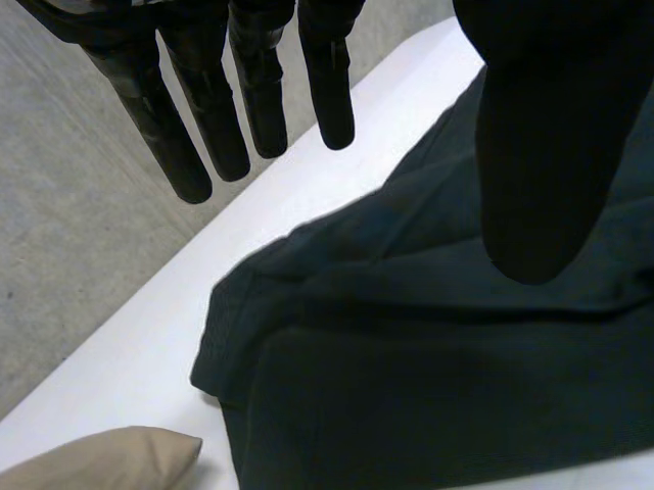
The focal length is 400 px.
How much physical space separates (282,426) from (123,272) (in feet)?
1.403

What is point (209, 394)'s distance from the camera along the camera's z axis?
0.274m

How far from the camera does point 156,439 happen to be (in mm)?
196

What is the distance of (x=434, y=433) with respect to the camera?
168 mm

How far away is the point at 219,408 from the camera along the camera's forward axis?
0.260 metres

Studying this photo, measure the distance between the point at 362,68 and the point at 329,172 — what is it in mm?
430

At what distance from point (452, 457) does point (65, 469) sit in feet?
0.532

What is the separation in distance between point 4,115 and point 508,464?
0.584m

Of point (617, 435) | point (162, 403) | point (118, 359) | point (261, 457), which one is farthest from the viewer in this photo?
point (118, 359)

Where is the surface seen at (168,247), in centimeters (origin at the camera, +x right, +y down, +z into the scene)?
(-23.2, -0.1, 58.1)

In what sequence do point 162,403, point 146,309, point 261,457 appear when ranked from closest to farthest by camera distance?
point 261,457, point 162,403, point 146,309

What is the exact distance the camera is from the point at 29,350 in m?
0.481

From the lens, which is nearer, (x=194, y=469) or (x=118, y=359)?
(x=194, y=469)

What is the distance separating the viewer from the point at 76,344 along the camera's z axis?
1.677 feet

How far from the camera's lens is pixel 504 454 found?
14.9cm

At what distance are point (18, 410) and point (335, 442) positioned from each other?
1.515 ft

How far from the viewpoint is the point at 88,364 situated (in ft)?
1.464

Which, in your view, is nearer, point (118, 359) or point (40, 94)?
point (118, 359)

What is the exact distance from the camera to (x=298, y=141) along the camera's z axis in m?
0.696

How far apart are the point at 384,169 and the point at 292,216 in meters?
0.111

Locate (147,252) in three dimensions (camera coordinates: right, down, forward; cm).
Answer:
(-25.4, 0.6, 56.3)

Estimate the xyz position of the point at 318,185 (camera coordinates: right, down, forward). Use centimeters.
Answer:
(-1.1, -7.4, 47.1)

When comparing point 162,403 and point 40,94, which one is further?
point 40,94
